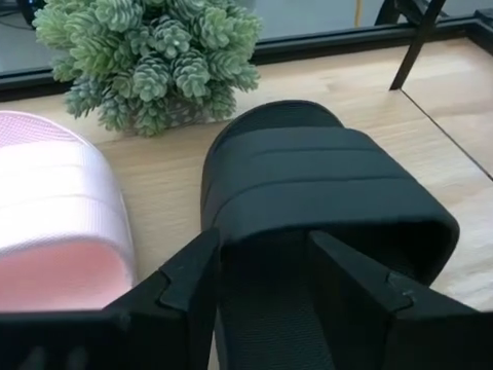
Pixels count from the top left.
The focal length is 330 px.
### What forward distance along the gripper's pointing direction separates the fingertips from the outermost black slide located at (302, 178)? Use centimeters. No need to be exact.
3 centimetres

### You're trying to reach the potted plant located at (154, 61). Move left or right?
Left

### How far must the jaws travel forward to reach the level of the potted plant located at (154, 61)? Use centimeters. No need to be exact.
10 centimetres

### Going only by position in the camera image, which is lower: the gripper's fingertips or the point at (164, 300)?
The point at (164, 300)

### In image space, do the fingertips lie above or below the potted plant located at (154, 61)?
Below

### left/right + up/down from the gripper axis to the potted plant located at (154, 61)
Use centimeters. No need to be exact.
Left 6 centimetres / up 6 centimetres

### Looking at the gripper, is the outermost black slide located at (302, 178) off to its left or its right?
Right

